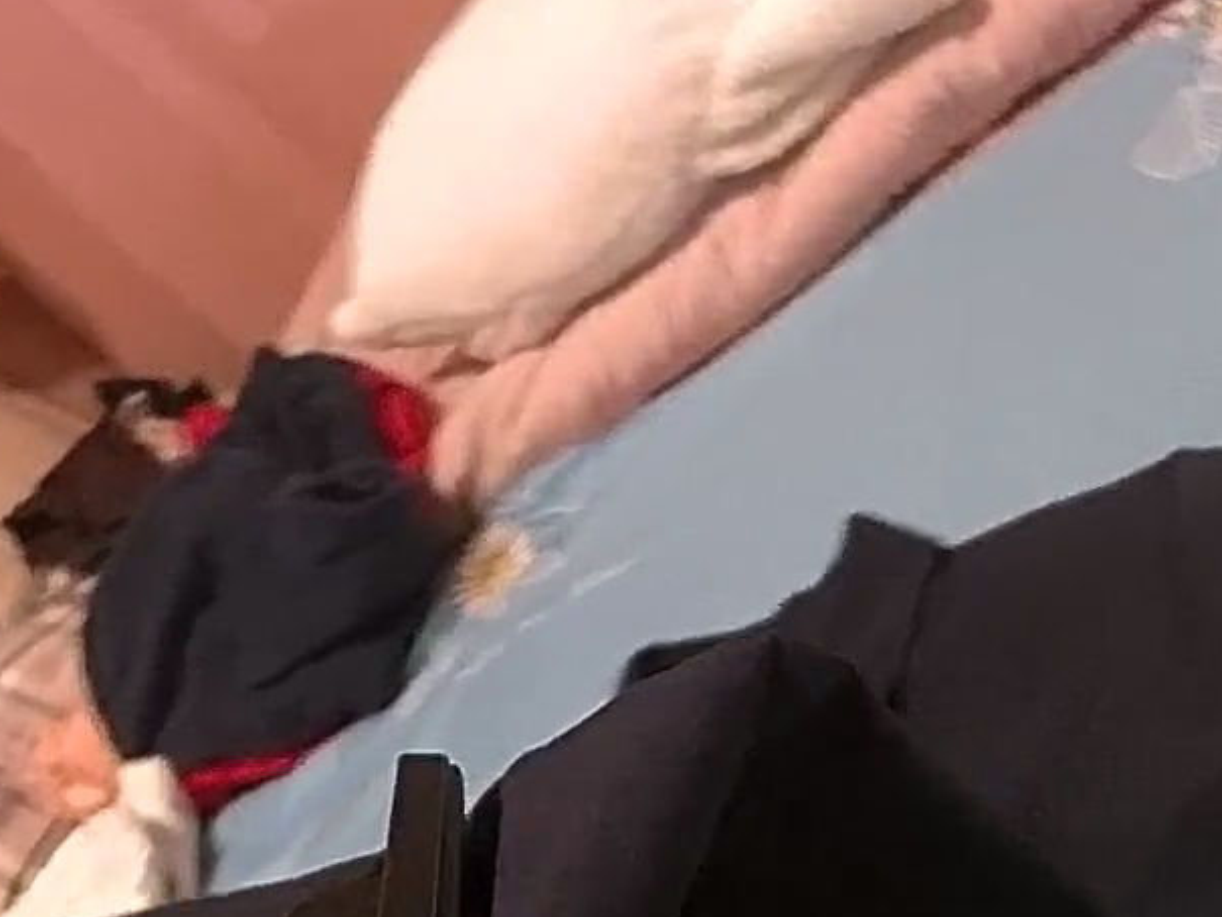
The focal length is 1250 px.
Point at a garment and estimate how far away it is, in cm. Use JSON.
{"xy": [257, 615], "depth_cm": 83.3}
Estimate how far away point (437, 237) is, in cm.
78.4
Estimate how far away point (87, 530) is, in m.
1.41
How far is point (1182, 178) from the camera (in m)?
0.43
